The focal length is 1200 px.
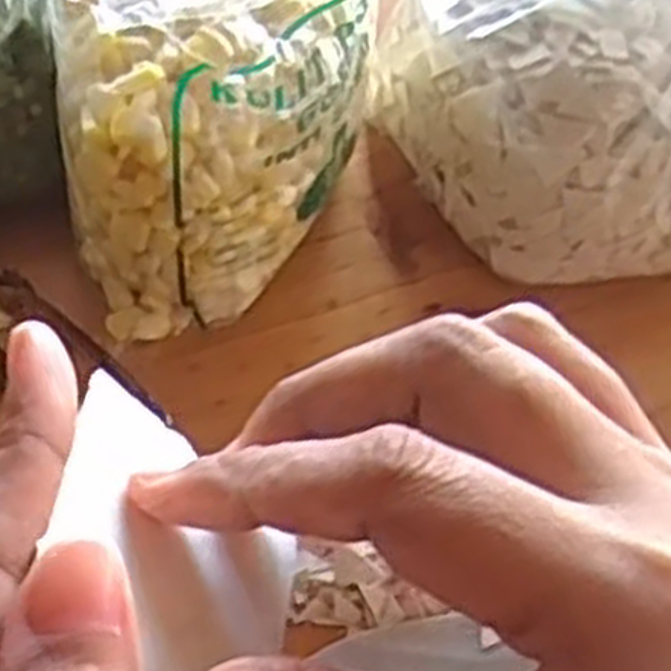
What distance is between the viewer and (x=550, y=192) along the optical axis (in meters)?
0.371

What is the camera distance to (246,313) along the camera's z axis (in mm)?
378

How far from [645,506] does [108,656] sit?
0.277 feet

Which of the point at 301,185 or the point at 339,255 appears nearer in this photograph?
the point at 301,185

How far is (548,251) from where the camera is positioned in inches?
14.99

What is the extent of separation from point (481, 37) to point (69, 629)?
0.267 metres

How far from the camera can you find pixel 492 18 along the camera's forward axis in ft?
1.259

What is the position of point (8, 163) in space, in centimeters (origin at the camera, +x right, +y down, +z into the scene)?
(-9.8, -5.2, 35.6)

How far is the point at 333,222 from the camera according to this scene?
404 millimetres

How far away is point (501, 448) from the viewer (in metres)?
0.196

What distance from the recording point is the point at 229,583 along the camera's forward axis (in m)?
0.206

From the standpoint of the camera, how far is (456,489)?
0.593 ft

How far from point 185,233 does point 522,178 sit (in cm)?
10.4

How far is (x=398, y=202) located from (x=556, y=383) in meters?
0.217

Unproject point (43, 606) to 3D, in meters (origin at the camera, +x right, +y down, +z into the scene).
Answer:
(-0.041, 0.038, 0.162)

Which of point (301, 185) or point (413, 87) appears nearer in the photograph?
point (301, 185)

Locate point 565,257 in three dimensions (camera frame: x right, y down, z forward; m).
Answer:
(0.068, -0.022, 0.379)

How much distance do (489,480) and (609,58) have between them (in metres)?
0.221

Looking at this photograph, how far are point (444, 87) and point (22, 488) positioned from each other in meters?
0.245

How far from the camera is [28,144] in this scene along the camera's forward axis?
14.02 inches
